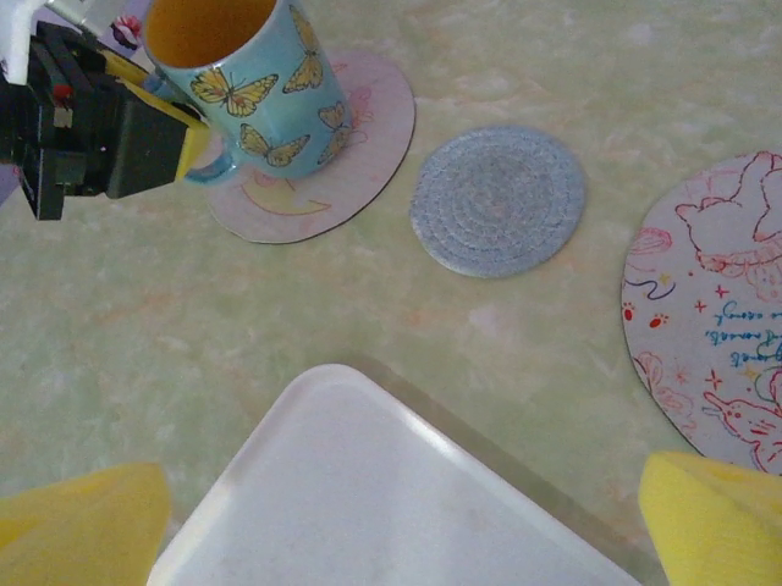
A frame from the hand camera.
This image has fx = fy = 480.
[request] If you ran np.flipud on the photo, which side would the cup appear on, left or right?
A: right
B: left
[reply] B
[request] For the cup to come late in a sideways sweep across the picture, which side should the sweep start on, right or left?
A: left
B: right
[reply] B
